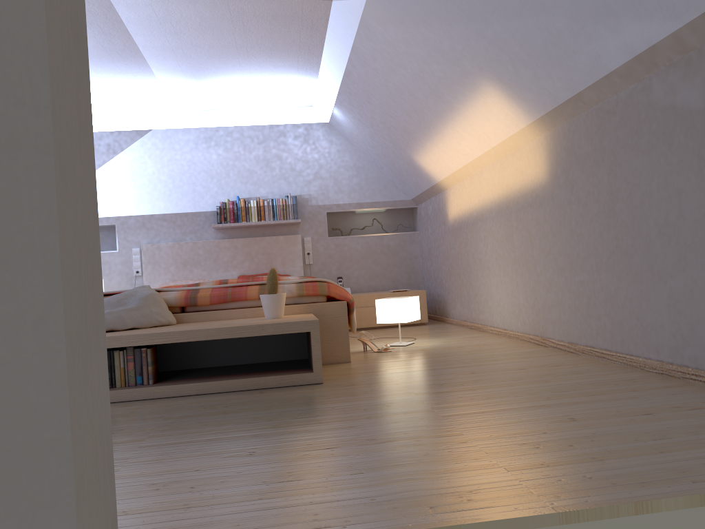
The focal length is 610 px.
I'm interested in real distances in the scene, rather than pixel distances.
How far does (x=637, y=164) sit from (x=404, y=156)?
3.19 metres

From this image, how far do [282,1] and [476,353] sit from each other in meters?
2.64

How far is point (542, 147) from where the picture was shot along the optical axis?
3.55 meters

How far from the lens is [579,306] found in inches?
128

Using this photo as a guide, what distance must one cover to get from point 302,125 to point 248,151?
655 millimetres

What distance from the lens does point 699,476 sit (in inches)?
53.1

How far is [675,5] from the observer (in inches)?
84.6

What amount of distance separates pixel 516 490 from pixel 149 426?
4.71 ft

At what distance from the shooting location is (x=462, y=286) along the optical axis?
530 cm

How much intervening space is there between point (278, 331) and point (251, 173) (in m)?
3.95

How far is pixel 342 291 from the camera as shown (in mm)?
3705

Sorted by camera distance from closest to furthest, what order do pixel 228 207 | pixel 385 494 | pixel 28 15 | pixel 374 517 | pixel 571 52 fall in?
pixel 28 15, pixel 374 517, pixel 385 494, pixel 571 52, pixel 228 207

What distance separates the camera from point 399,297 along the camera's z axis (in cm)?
444

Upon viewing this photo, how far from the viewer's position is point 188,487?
5.02ft

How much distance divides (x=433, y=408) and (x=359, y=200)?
4626 mm

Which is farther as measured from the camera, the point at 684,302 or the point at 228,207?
the point at 228,207

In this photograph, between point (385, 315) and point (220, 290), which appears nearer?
point (220, 290)

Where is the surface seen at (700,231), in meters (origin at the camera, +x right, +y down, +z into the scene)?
(1.30, -0.12, 2.28)

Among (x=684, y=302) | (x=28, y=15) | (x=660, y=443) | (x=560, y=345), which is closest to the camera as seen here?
(x=28, y=15)

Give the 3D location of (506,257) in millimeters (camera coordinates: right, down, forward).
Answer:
(1066, -50, 4230)

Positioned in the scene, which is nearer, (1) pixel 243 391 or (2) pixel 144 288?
(1) pixel 243 391

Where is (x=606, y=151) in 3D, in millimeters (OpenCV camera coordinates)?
(1198, -530, 2876)

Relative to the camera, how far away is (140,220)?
6.40m
